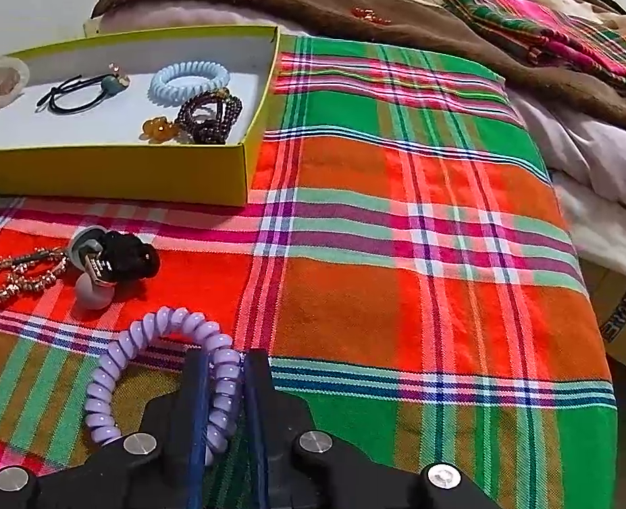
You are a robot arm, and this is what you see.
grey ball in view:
yes
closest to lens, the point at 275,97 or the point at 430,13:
point at 275,97
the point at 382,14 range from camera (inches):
19.1
